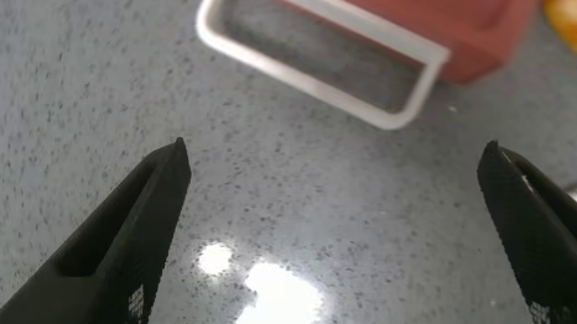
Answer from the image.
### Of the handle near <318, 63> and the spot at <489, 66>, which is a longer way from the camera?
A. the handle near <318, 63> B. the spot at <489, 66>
A

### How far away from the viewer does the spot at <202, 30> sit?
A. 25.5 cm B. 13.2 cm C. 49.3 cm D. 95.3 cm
A

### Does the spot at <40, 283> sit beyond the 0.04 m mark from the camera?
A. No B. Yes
B

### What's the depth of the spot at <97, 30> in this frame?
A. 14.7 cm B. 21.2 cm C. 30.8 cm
C

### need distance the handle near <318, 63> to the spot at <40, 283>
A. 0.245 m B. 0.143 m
A

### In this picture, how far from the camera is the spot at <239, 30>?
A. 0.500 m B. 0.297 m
B

